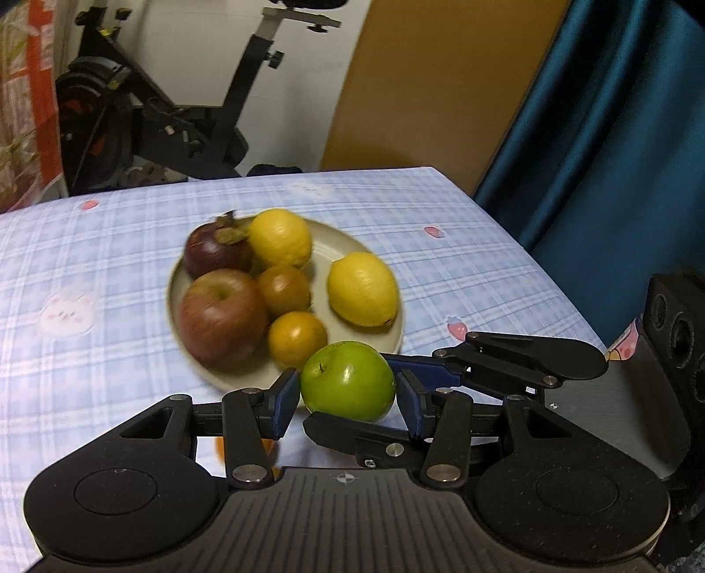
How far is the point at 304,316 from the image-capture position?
0.22 meters

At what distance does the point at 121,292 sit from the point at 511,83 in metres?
0.63

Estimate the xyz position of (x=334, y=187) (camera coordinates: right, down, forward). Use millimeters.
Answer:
(-15, -149, 423)

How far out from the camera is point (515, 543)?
3.8 cm

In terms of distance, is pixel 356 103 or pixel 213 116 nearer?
pixel 356 103

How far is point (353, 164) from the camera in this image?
57.2 centimetres

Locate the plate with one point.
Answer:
(388, 344)

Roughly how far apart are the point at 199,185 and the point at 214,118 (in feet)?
1.99

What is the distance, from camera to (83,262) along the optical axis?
0.24 m

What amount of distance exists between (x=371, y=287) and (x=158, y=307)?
6.74 inches

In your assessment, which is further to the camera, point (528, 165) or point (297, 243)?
point (528, 165)

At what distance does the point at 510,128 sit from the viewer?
0.49m

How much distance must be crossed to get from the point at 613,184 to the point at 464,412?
50.7 centimetres

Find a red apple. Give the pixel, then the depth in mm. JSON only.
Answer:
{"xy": [223, 318], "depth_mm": 188}

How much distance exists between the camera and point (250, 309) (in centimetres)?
20.0

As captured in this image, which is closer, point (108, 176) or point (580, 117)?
point (580, 117)

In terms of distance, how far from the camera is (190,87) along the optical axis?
2.958 ft

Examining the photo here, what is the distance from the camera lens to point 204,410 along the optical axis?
0.312 ft

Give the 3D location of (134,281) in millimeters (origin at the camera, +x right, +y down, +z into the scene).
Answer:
(-184, -16, 245)
